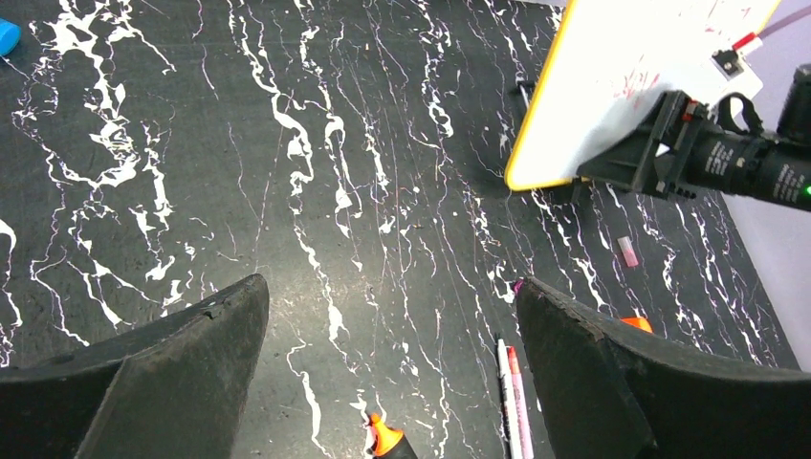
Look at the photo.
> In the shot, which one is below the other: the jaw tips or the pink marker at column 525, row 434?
the pink marker at column 525, row 434
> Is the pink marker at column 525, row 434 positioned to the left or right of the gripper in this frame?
right
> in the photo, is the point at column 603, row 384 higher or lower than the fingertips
lower
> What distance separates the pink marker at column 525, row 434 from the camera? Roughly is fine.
around 38 cm
